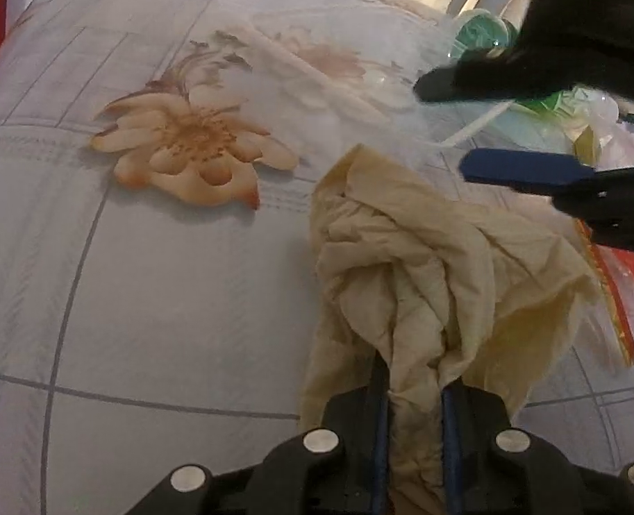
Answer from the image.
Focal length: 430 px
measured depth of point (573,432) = 4.8 inches.
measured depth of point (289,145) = 6.8 inches.
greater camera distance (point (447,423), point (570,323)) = Point (570,323).
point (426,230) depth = 3.9 inches.
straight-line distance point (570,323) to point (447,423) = 2.1 inches.
